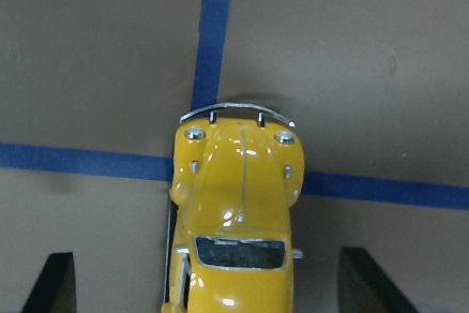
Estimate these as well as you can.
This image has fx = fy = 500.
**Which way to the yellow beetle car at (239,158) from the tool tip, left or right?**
Going by the photo, right.

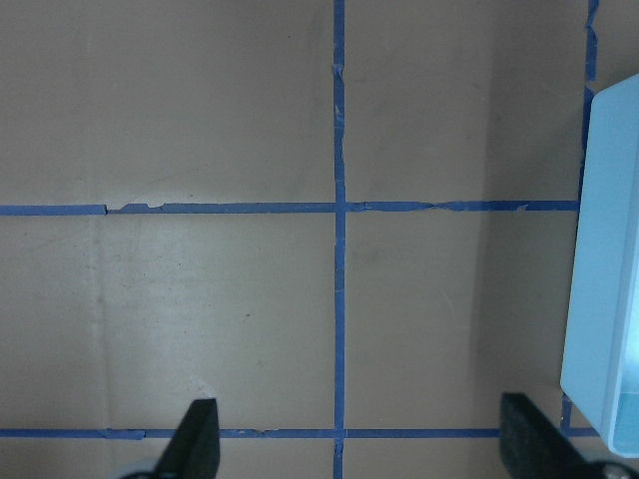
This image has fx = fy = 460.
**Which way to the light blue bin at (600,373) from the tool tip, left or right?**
Going by the photo, right.

